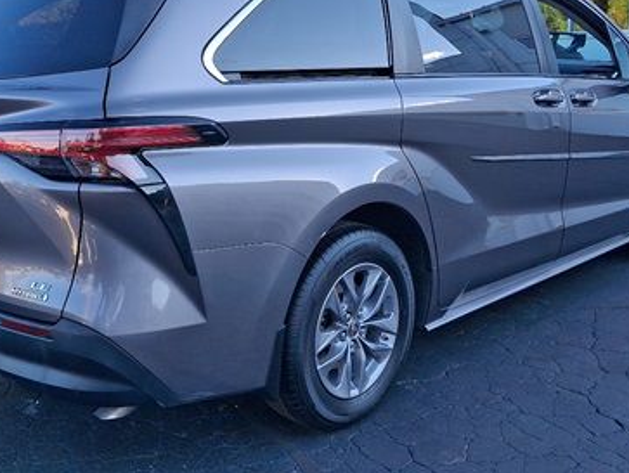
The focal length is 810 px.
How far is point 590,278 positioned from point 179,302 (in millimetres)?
3363

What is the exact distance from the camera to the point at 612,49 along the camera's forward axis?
4.81 m

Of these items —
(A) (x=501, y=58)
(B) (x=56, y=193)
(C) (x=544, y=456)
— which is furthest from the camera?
(A) (x=501, y=58)

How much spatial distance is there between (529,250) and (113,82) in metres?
2.42

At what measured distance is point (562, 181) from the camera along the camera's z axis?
4254mm

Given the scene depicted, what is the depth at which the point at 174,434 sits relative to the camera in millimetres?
3195

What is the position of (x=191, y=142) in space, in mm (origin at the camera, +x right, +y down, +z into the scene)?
(-382, -290, 2486)

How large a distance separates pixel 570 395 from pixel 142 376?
1.96 meters

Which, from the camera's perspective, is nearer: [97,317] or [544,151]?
[97,317]

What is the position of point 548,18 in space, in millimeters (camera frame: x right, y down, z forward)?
(1262, -1184, 4420)

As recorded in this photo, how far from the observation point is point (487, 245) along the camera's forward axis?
12.4ft

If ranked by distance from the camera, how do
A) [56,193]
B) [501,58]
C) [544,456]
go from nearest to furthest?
[56,193], [544,456], [501,58]

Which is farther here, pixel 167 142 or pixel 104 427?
pixel 104 427

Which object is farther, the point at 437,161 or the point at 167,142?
the point at 437,161

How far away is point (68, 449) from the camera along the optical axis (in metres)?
3.05

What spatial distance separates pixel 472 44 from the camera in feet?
12.2

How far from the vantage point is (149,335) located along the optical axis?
248 centimetres

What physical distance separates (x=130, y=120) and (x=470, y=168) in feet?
5.67

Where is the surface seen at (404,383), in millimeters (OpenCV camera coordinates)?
(391, 642, 3677)

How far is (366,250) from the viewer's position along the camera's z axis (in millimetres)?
3117

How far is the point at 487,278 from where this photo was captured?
3.87 meters

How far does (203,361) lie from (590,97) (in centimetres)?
279

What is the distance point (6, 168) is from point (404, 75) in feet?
5.31
